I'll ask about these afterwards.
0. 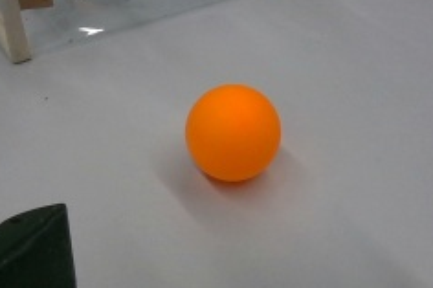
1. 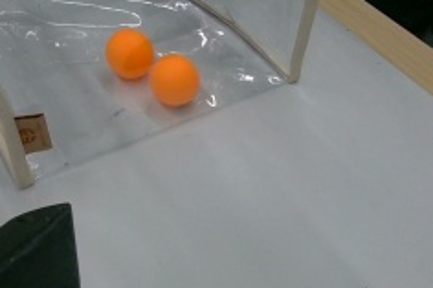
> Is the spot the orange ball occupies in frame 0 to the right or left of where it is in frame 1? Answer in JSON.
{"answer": "right"}
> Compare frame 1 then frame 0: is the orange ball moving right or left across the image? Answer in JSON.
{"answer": "right"}
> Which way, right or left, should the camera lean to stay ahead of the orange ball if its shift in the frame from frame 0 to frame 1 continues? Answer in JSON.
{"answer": "left"}
